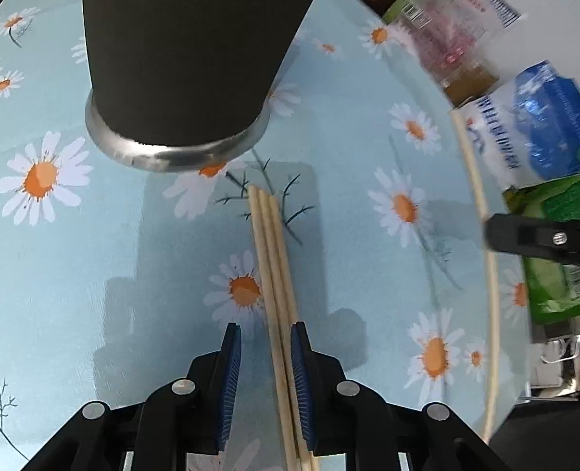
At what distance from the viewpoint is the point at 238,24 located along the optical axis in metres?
0.086

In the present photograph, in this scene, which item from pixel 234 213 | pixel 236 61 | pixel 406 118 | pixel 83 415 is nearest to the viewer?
pixel 83 415

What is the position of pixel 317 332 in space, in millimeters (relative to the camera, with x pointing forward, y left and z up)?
(146, -15, -49)

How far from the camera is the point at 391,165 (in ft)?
0.702

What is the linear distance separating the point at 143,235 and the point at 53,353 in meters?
0.073

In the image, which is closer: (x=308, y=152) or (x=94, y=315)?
(x=94, y=315)

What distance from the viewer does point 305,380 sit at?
8.6cm

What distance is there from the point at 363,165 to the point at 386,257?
67 millimetres

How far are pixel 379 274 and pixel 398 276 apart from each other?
16 millimetres

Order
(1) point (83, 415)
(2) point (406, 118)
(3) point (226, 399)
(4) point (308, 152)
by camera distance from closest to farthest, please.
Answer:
(1) point (83, 415)
(3) point (226, 399)
(4) point (308, 152)
(2) point (406, 118)

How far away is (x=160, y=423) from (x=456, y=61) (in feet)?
1.124

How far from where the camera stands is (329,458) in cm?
12.3

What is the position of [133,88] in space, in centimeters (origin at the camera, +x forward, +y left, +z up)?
(10.3, 6.5, 6.5)

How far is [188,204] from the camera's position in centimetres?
14.5

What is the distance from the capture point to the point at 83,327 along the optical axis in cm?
10.5

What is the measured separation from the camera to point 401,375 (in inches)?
6.12

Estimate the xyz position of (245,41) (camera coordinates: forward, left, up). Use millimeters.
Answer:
(97, 16, 76)

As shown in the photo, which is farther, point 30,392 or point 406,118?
point 406,118

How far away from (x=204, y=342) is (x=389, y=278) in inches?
4.52

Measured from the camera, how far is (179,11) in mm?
72

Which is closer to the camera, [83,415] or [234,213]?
[83,415]

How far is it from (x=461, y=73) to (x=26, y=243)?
37.1 centimetres

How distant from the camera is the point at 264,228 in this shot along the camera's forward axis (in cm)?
15.5
